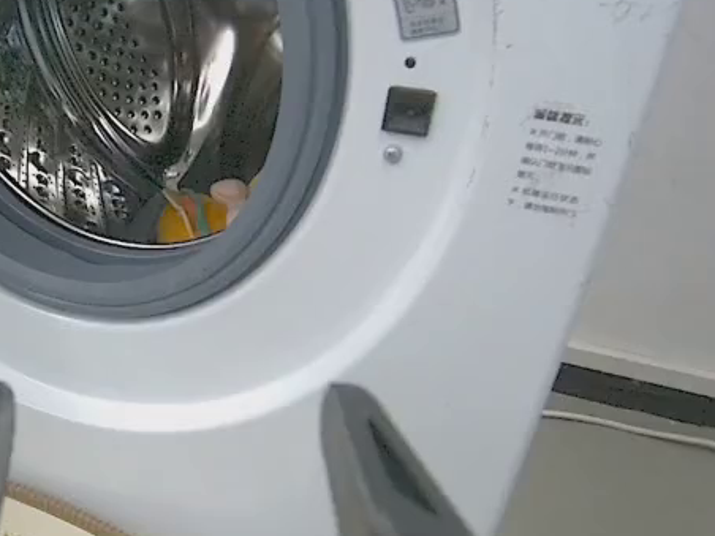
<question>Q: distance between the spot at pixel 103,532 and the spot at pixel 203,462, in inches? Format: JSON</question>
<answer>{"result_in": 4.6}</answer>
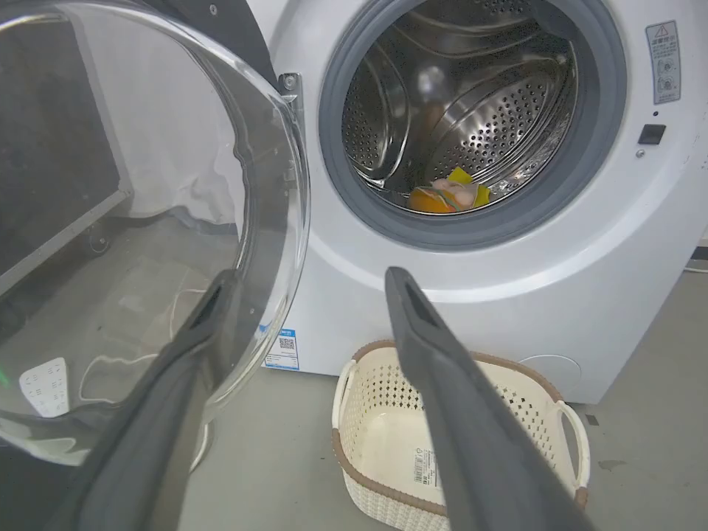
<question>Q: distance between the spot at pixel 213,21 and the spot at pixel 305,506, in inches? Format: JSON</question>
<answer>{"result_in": 24.6}</answer>
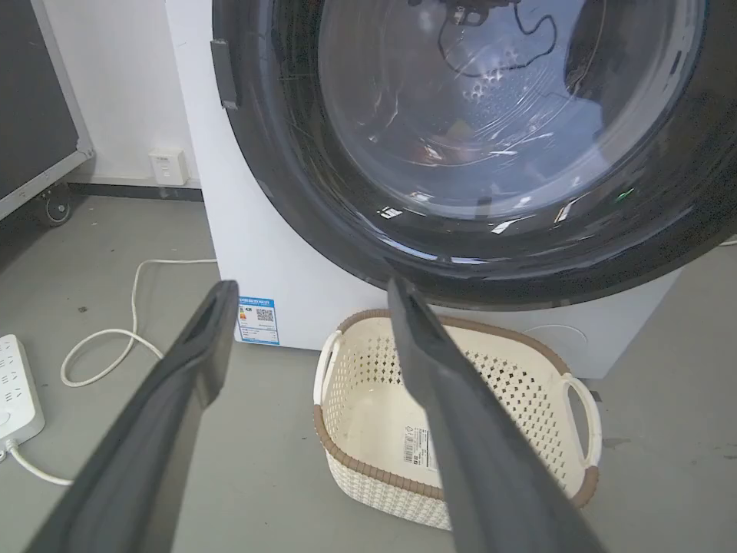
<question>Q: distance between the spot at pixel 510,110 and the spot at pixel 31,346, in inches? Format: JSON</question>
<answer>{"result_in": 36.0}</answer>
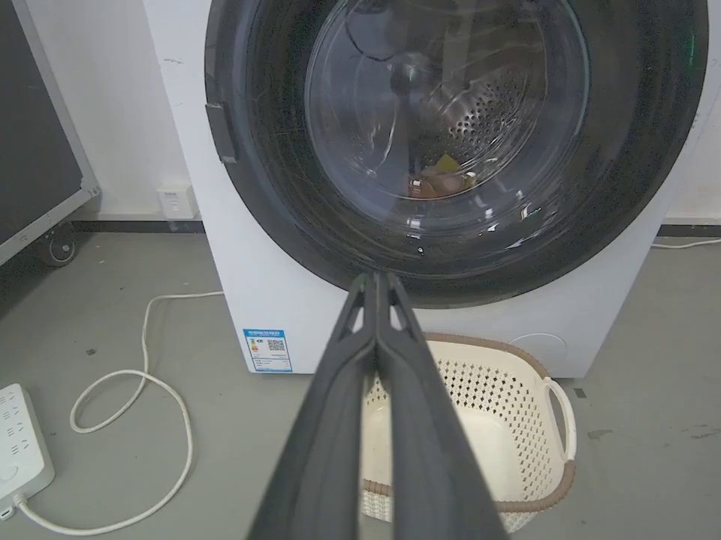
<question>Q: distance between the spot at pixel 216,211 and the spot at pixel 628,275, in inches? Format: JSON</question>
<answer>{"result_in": 23.2}</answer>
